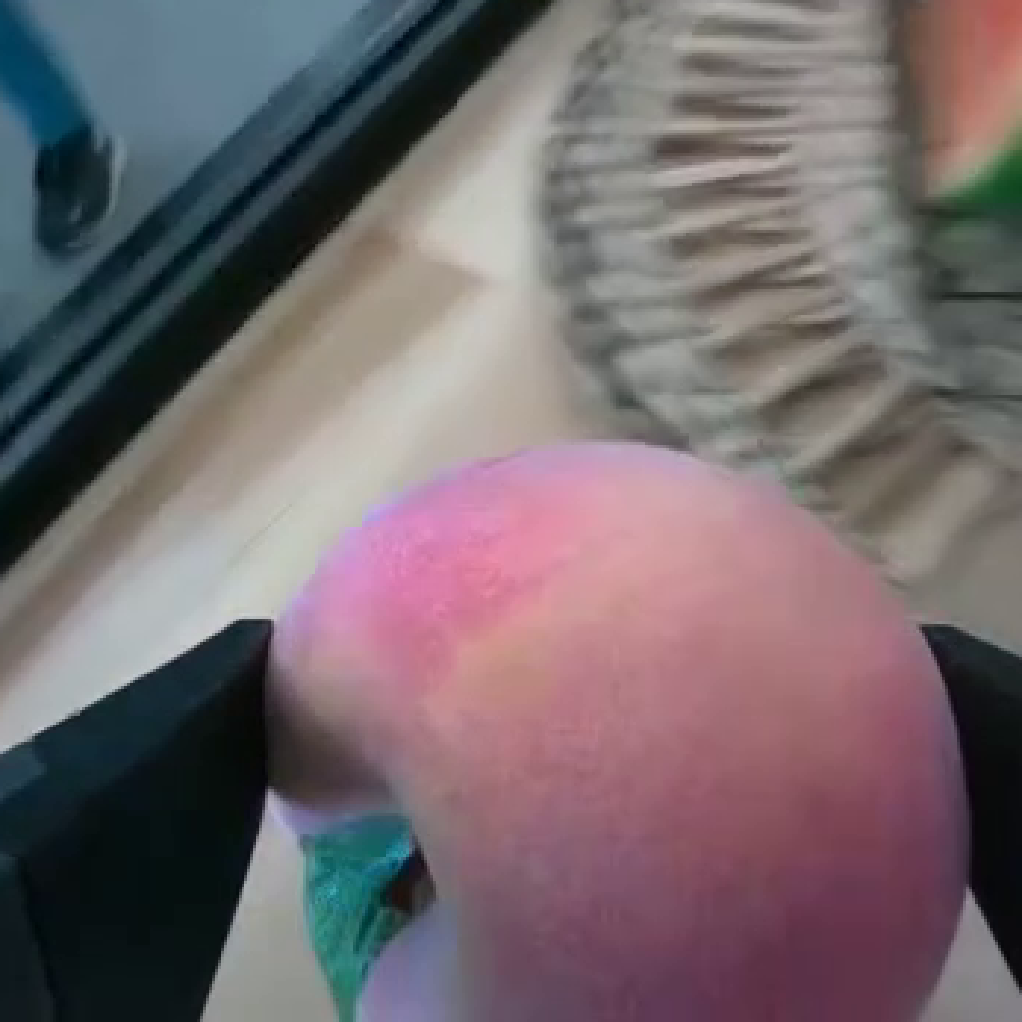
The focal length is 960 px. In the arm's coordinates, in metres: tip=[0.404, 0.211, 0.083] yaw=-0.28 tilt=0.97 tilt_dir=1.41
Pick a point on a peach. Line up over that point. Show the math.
Peach: pixel (622, 731)
Going straight down, the gripper lands at: (600, 668)
Offset right in the image ≈ 0.004 m
Offset up in the image ≈ -0.019 m
Image right, in the arm's axes = (cos(yaw), sin(yaw)) = (cos(-0.28), sin(-0.28)) = (0.961, -0.276)
Image up, in the arm's axes = (-sin(yaw), cos(yaw)) = (0.276, 0.961)
Move = offset right × image right + offset up × image up = 0.004 × (0.961, -0.276) + (-0.019) × (0.276, 0.961) = (-0.001, -0.019) m
Target = tip + move = (0.404, 0.211) + (-0.001, -0.019) = (0.403, 0.192) m
Distance to move = √((-0.001)² + (-0.019)²) = 0.019 m
Lined up already (within 0.02 m)? 0.019 < 0.02, so yes
